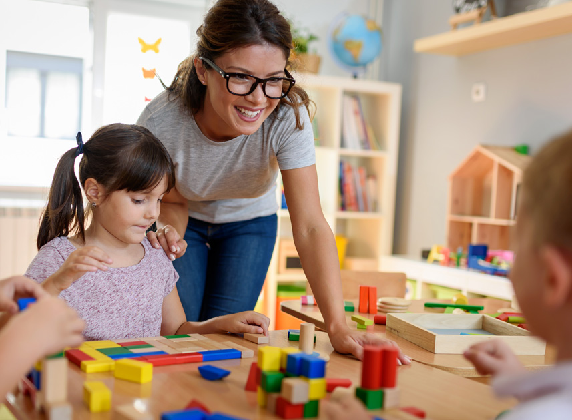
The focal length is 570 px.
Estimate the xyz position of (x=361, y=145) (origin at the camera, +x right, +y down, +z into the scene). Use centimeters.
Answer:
(51, -43, 385)

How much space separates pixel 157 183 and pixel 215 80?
0.29m

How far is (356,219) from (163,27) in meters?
1.89

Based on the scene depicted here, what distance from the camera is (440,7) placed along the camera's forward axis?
12.3 feet

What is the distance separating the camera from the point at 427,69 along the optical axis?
153 inches

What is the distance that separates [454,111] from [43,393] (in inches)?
133

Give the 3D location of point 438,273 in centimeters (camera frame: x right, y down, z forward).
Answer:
(83, 34, 308)

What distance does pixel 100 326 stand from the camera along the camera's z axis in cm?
125

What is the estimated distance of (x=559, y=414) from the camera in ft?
1.78

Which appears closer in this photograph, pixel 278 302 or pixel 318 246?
pixel 318 246

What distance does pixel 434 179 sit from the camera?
3.80m

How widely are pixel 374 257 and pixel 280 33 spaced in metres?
2.73

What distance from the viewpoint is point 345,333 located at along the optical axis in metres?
1.12

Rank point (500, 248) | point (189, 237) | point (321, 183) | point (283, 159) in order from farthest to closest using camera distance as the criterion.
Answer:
point (321, 183) > point (500, 248) > point (189, 237) > point (283, 159)

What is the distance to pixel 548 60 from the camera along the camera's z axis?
9.84ft

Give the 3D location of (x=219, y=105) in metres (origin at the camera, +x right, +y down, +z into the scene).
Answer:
(-0.16, -0.26, 1.42)

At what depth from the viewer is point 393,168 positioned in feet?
12.6

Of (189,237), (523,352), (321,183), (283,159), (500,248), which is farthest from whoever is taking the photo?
(321,183)

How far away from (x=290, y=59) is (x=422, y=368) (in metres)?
0.94

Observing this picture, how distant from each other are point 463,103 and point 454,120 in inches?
4.8

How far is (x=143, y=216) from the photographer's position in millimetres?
1343

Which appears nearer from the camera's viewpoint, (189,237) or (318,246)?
(318,246)
